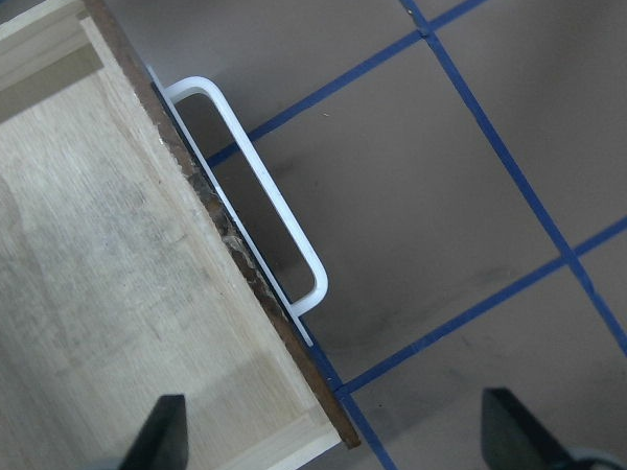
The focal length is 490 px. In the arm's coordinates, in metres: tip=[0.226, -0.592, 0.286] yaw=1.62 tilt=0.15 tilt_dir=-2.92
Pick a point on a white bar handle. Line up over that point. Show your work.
White bar handle: pixel (191, 86)
Where the gripper would land: (319, 302)
Offset right in the picture ≈ -0.078 m
Offset up in the picture ≈ 0.153 m
Picture right, in the arm's axes = (cos(yaw), sin(yaw)) = (cos(1.62), sin(1.62)) = (-0.049, 0.999)
Picture up, in the arm's axes = (-sin(yaw), cos(yaw)) = (-0.999, -0.049)
Move = offset right × picture right + offset up × picture up = -0.078 × (-0.049, 0.999) + 0.153 × (-0.999, -0.049) = (-0.149, -0.085) m
Target = tip + move = (0.226, -0.592) + (-0.149, -0.085) = (0.077, -0.677) m
Distance to move = √((-0.149)² + (-0.085)²) = 0.172 m
Lined up before moving (within 0.02 m)? 0.172 ≥ 0.02, so no
